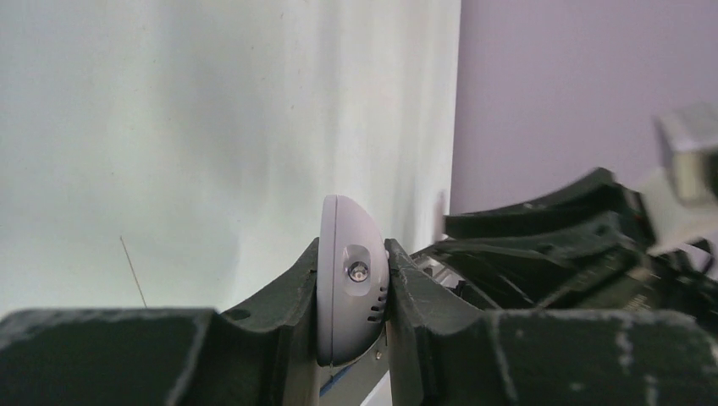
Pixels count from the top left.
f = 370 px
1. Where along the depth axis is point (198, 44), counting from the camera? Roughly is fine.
20 cm
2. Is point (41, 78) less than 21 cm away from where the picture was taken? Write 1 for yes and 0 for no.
1
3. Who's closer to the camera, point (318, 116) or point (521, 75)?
point (318, 116)
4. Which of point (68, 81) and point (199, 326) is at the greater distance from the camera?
point (68, 81)
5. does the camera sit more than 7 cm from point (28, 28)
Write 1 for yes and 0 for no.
1
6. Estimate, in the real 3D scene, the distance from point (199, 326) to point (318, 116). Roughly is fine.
29 cm
